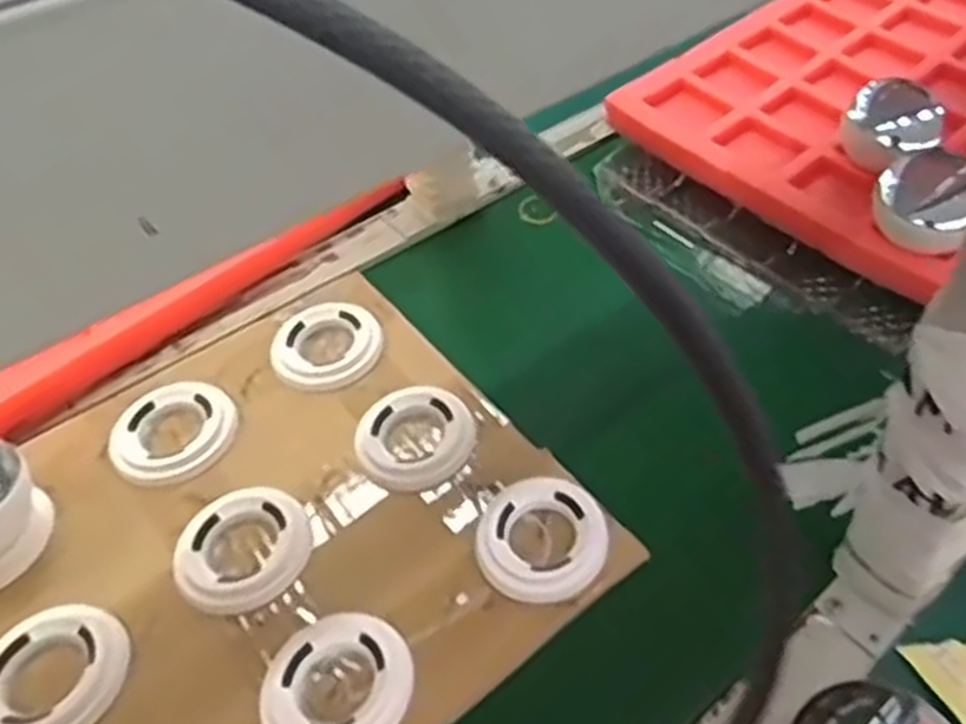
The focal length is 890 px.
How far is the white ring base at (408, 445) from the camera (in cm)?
55.4
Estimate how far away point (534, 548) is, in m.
0.494
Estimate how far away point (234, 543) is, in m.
0.490
